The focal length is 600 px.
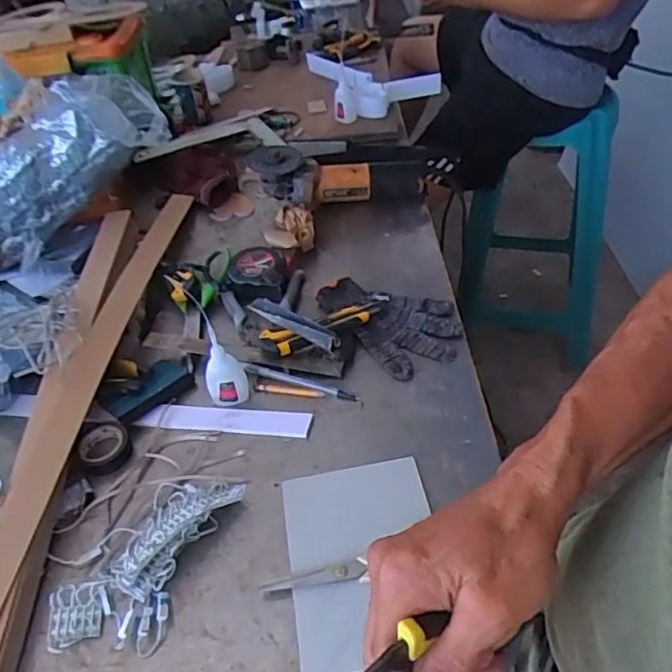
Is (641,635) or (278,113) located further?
(278,113)

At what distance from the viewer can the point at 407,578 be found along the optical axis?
0.889ft

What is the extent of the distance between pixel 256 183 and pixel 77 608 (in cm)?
73.8

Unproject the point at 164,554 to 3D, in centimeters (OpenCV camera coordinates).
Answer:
(-15.5, 19.8, 54.7)

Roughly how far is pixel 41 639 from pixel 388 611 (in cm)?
40.2

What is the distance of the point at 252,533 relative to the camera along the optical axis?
58.3 centimetres

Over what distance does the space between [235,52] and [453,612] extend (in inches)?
53.73

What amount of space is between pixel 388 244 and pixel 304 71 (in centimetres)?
71.7

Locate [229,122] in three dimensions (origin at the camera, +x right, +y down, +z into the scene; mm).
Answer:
(-206, -414, 1170)

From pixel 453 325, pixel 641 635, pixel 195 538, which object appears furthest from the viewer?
pixel 453 325

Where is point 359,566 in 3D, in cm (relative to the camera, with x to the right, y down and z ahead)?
(2.1, 20.4, 53.3)

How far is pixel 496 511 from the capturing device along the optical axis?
0.945ft

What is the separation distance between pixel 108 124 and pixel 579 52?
87.9cm

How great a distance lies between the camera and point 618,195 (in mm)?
1677

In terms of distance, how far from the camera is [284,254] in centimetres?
85.6

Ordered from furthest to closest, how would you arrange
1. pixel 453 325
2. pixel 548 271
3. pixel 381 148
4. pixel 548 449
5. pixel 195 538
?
pixel 548 271
pixel 381 148
pixel 453 325
pixel 195 538
pixel 548 449

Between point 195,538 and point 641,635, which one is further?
point 195,538

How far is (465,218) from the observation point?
1505 mm

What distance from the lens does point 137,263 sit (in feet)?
2.870

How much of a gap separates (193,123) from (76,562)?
2.893 feet

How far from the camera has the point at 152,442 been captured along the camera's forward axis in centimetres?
67.9

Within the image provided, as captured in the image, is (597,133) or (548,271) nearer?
(597,133)

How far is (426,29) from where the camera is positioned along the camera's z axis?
4.872 feet
